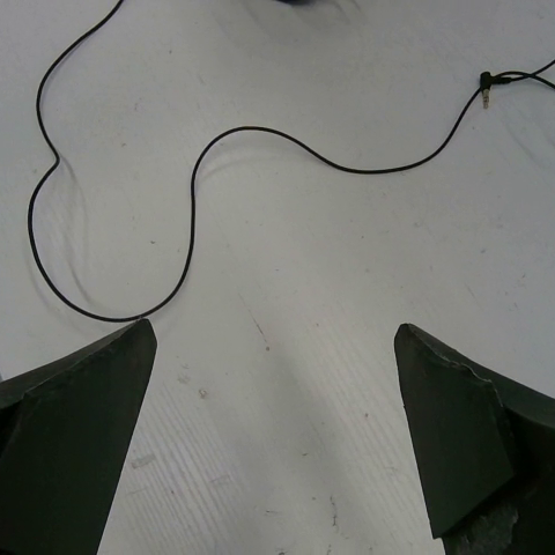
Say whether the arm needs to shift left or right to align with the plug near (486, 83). right
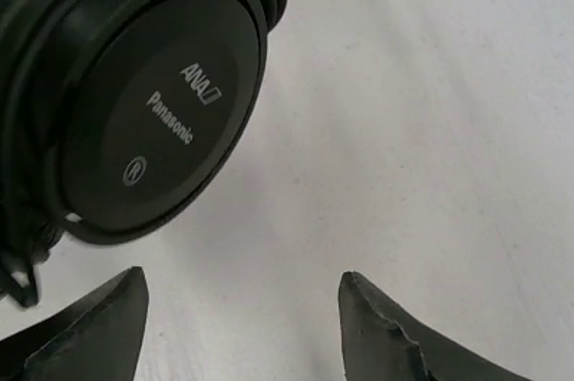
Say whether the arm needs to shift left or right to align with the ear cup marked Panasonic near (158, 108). left
